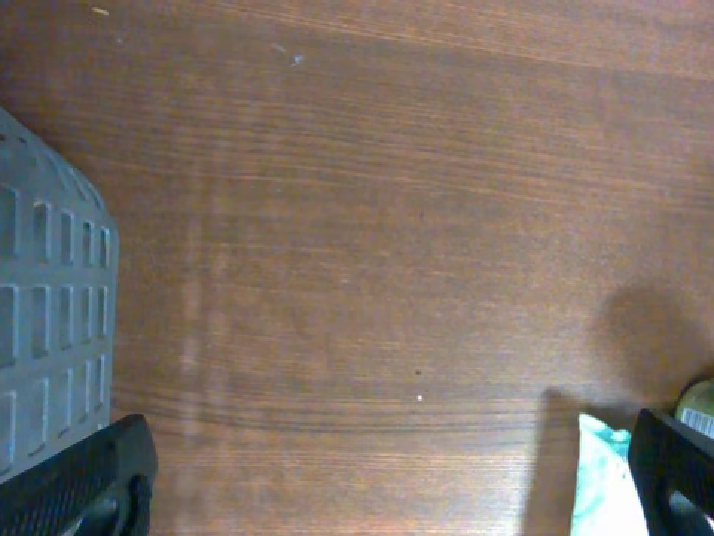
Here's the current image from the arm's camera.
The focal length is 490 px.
Only counting the approach direction, the grey basket at pixel [0, 328] is forward of the fingertip plane by 2.9 inches.
For the fingers to line up with the grey basket at pixel [0, 328], the hand should shift 5.6 inches to the left.
